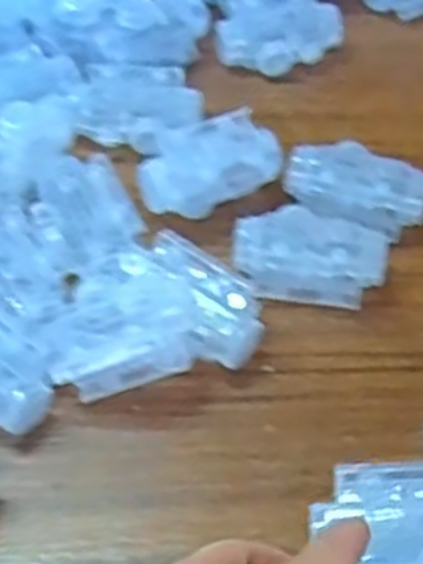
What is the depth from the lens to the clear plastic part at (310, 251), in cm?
45.7
